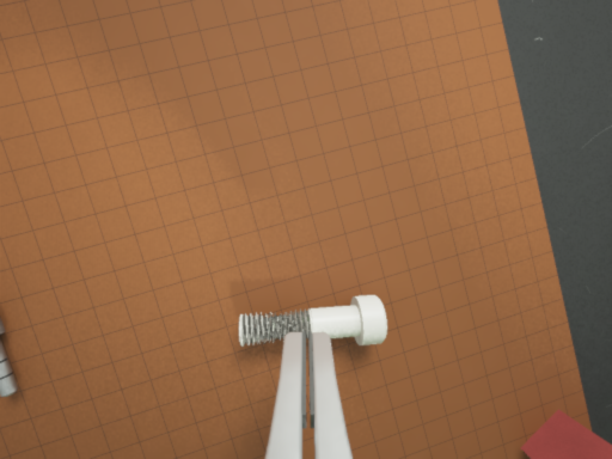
**Estimate the true distance between the bolt located at x=325, y=319 and the spot at pixel x=153, y=69.
[a] 9 inches
[b] 6 inches
[c] 14 inches**
[b] 6 inches

**How far is the bolt located at x=325, y=319 from me, looking through this camera?
[a] 6 inches
[b] 3 inches
[c] 12 inches
[d] 26 inches**
[a] 6 inches

**Compute the depth of the spot at pixel x=295, y=265 in camera coordinates.
[a] 4 inches
[b] 7 inches
[c] 2 inches**
[b] 7 inches

